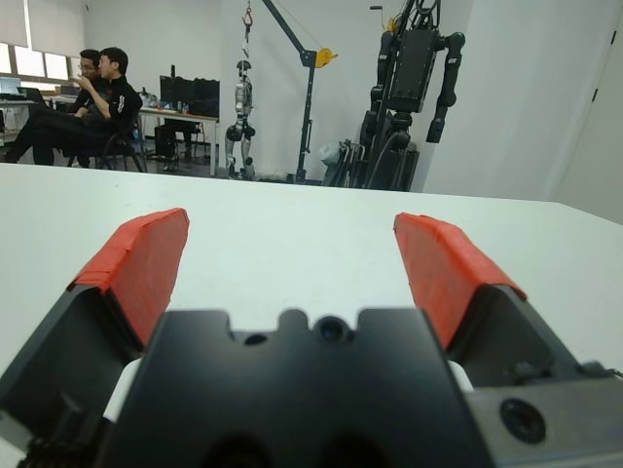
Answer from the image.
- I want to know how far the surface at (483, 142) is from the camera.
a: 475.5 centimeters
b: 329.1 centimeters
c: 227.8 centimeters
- c: 227.8 centimeters
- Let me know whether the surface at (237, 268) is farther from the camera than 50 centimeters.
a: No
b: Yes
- a: No
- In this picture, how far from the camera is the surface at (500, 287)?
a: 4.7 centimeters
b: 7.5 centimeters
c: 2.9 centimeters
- b: 7.5 centimeters
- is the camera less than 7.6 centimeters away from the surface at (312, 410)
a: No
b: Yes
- b: Yes
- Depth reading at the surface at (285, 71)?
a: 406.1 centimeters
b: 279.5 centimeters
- b: 279.5 centimeters
